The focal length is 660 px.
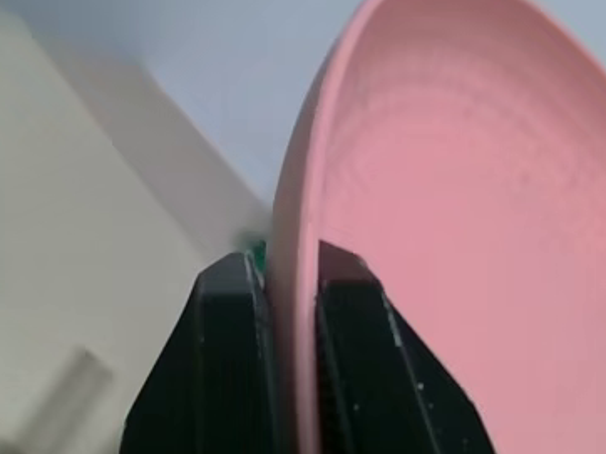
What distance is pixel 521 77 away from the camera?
18.5cm

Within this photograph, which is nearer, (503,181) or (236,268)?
(236,268)

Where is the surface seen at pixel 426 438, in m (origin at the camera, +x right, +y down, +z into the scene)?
(0.011, 0.020, 0.064)

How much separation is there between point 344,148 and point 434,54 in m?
0.04

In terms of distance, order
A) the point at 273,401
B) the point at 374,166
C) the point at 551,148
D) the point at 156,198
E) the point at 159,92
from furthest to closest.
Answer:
1. the point at 159,92
2. the point at 156,198
3. the point at 551,148
4. the point at 374,166
5. the point at 273,401

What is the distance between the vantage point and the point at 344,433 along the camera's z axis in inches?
2.54

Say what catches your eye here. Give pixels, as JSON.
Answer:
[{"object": "pink plate", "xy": [519, 329]}]

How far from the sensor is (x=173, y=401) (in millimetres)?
65

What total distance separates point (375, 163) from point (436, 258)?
2.7 cm

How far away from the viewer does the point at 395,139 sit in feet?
0.48

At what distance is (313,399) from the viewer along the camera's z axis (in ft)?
0.23

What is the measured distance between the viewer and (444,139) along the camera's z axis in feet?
0.54

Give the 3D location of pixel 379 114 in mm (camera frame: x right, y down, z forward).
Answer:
(16, -24, 143)

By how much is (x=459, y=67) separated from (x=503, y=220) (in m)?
0.04

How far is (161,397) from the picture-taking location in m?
0.07

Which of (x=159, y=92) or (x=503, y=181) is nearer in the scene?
(x=503, y=181)

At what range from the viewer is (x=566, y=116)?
0.20m
